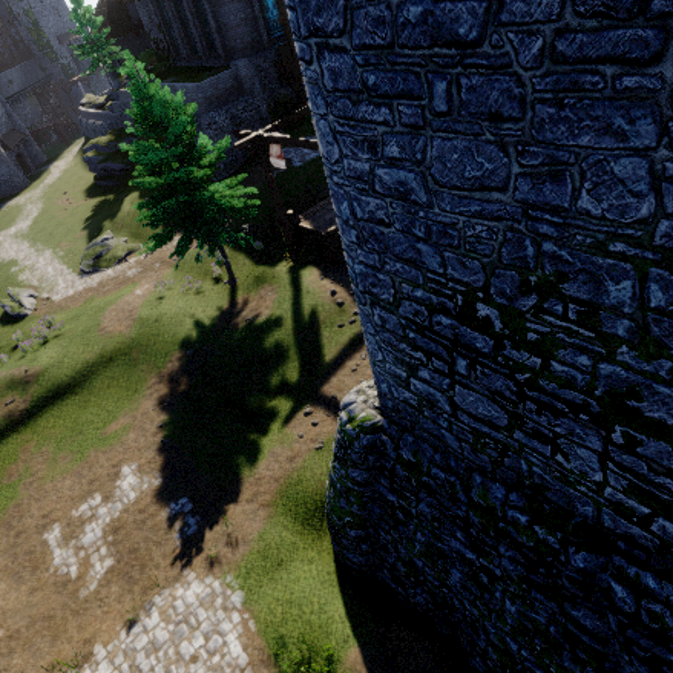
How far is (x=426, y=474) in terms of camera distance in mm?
9190

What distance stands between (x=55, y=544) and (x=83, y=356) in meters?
9.81

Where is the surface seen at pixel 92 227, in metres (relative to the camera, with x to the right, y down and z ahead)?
(-19.56, -8.75, 36.94)

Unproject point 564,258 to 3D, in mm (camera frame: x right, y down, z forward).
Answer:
(2082, -741, 4767)

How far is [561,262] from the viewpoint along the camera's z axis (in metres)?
4.82

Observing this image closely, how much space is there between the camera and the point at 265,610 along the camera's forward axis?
12.6 m

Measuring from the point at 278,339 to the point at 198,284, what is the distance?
7478 millimetres

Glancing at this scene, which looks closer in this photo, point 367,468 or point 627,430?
point 627,430

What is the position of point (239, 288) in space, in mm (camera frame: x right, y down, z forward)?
(-5006, -2471, 24491)

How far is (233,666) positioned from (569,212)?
12256 mm

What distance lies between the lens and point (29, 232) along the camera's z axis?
133ft

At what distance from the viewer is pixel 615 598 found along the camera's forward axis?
6608 millimetres

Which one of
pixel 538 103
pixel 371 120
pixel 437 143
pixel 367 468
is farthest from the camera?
pixel 367 468

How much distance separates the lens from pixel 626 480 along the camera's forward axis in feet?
19.6

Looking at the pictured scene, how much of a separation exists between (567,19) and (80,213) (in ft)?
150

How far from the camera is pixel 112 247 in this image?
1278 inches

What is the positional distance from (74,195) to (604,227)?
51.7 m

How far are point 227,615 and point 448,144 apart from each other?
1246cm

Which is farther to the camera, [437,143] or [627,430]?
[627,430]

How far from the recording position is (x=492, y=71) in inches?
163

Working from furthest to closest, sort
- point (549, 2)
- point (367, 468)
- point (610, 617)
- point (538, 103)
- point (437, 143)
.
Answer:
point (367, 468)
point (610, 617)
point (437, 143)
point (538, 103)
point (549, 2)

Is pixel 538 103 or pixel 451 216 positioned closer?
pixel 538 103

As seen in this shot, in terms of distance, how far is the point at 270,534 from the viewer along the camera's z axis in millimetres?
14301
